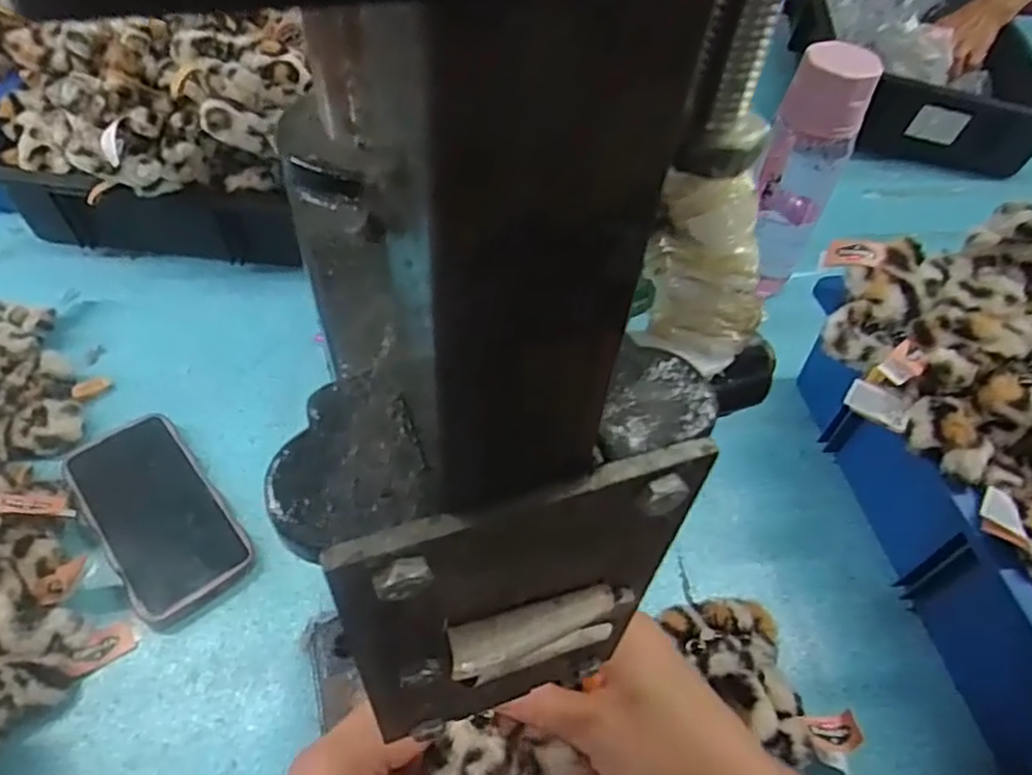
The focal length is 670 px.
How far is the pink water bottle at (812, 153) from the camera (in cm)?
64.6
